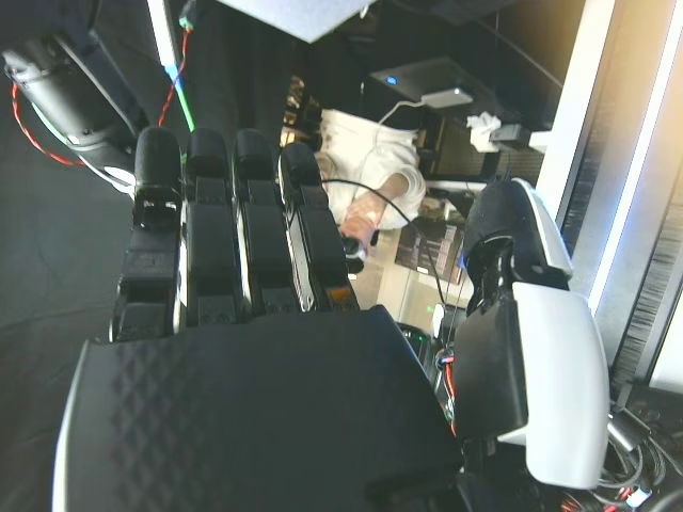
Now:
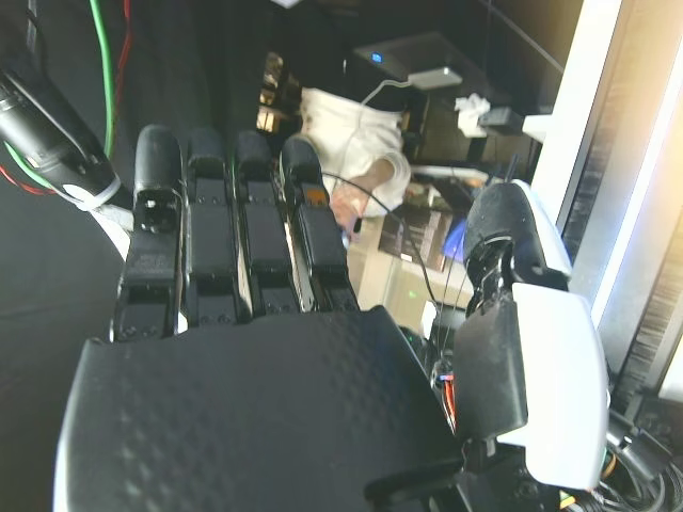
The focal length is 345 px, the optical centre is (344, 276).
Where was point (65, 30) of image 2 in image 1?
[116, 62]
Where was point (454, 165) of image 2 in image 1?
[468, 180]
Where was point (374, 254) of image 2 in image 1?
[391, 267]
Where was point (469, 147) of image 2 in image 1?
[483, 163]
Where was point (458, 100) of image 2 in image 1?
[469, 118]
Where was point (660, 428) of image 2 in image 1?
[650, 415]
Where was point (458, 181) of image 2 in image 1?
[472, 195]
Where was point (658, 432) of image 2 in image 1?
[649, 419]
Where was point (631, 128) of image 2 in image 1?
[617, 142]
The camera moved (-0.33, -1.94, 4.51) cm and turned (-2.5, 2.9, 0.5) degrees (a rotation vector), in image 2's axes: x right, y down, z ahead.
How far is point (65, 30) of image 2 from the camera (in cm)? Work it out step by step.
Same point in image 1: (116, 62)
Lens distortion: too large to triangulate
Depth ≈ 49.4 cm
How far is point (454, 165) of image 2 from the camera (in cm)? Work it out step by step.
Same point in image 1: (468, 180)
Lens distortion: small
Without the rotation = (468, 180) rotated by (2.5, -2.9, -0.5) degrees = (449, 164)
Disparity in x = 449 − 454 = -5 px, too small to triangulate
Depth ≈ 141.3 cm
